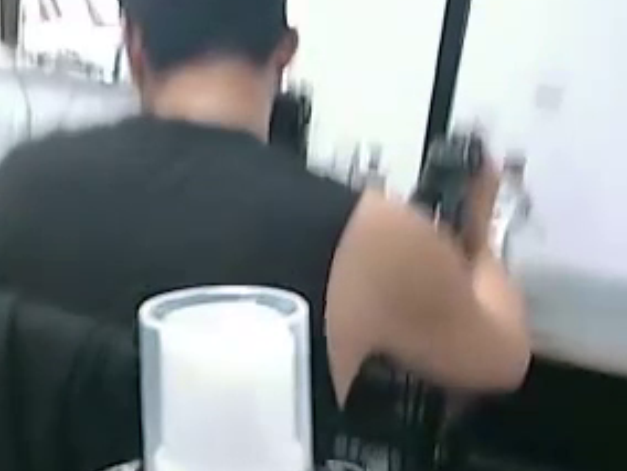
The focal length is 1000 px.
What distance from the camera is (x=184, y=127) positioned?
851 mm

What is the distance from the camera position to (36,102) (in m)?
2.54

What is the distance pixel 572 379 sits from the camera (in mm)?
1578

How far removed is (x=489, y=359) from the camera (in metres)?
0.88

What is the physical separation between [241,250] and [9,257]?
19.8 centimetres

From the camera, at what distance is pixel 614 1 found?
184.3 cm

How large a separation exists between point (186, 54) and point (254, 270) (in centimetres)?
21.9

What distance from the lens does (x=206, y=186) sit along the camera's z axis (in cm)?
81.3

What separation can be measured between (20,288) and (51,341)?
0.276 ft

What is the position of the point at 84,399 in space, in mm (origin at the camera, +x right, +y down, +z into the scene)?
(-173, 124, 745)

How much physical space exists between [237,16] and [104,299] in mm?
276

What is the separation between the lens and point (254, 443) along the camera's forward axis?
0.11 meters

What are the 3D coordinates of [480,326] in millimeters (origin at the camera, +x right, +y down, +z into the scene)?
(144, 79, 866)

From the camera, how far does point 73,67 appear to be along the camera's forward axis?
2520 millimetres

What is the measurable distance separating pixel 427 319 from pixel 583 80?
1.18 m

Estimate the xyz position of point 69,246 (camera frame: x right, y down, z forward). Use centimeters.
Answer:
(-19.7, 0.9, 80.3)

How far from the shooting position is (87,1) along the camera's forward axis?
2546 millimetres
